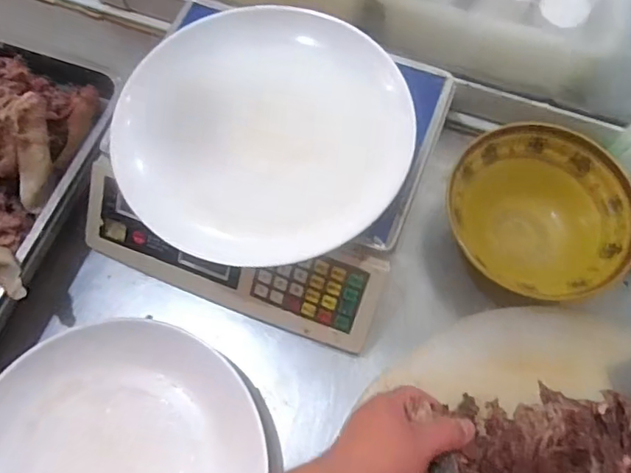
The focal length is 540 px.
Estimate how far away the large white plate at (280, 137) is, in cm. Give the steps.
Edges: (108, 135), (415, 135)
Real size ≈ 30.0 cm
Apparent size = 415 − 108 = 307 px
Depth = focal length × real size ÷ apparent size = 540 × 30.0 ÷ 307 = 52.8 cm
